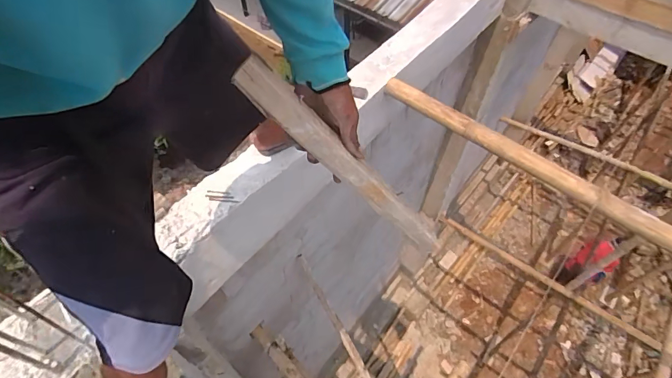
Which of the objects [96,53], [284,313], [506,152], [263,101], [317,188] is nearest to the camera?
[96,53]

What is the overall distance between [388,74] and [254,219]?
737mm

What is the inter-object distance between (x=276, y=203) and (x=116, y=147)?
923 mm

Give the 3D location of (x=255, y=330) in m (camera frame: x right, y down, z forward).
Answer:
(-0.432, 0.750, 2.246)

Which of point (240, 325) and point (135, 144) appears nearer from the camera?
point (135, 144)

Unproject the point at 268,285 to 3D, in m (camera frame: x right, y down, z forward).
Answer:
(-0.342, 0.484, 2.110)

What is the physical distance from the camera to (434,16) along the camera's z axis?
172.9 cm

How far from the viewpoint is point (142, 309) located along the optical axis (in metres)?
0.561

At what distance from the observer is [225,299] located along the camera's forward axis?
65.96 inches

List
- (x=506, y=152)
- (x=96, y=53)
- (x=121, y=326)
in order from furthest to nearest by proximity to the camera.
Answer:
1. (x=506, y=152)
2. (x=121, y=326)
3. (x=96, y=53)

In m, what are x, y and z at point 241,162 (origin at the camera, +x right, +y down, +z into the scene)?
(-0.306, -0.087, 1.314)

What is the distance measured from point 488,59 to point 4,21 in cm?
263.6

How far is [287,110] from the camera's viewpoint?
498mm

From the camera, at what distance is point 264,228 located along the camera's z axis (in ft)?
4.682

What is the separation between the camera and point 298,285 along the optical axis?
2185 millimetres

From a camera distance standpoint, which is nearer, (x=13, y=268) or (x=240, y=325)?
(x=13, y=268)

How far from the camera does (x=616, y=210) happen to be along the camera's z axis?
1264 mm

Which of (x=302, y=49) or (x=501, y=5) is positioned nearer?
(x=302, y=49)

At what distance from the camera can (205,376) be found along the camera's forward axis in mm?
1282

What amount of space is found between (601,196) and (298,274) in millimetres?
1382

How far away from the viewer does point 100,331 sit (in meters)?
0.536

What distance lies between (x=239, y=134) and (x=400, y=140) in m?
1.492

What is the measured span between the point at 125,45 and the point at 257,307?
2009 mm
